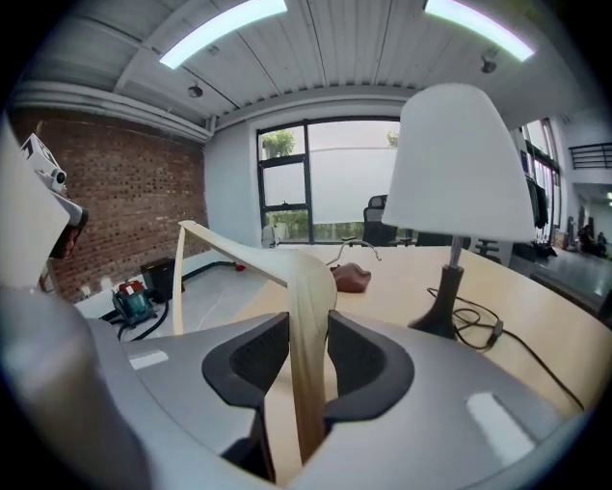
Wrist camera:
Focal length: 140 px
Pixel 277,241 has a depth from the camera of 249 centimetres.
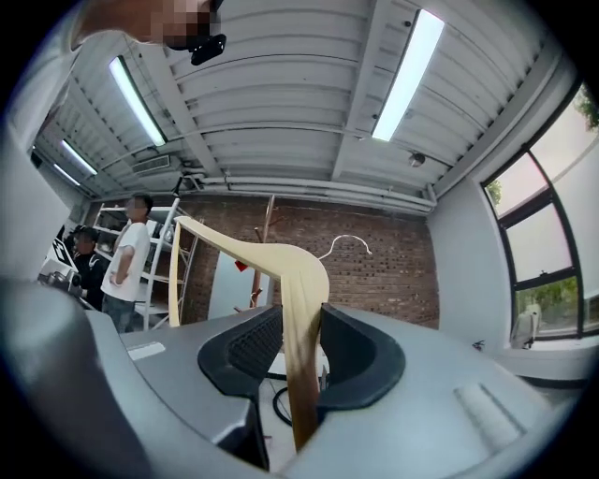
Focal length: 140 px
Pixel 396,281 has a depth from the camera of 176 centimetres.
